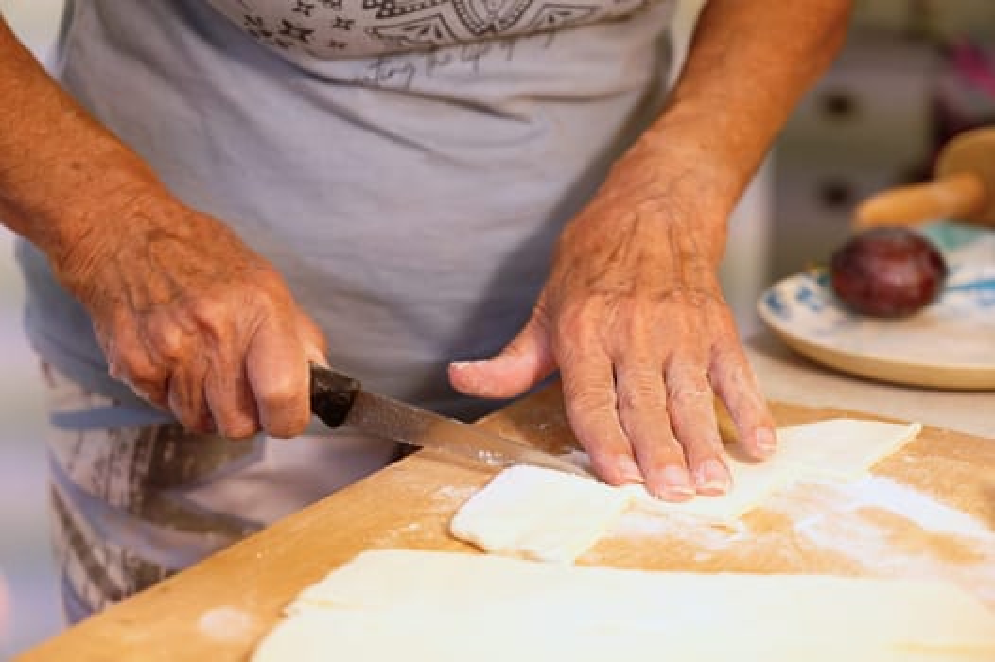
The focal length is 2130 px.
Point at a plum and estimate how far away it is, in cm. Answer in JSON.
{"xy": [888, 273], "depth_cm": 110.2}
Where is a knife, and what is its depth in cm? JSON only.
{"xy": [417, 424], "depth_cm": 92.9}
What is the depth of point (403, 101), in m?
1.03
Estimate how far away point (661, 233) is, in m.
1.00
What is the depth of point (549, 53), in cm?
104.7
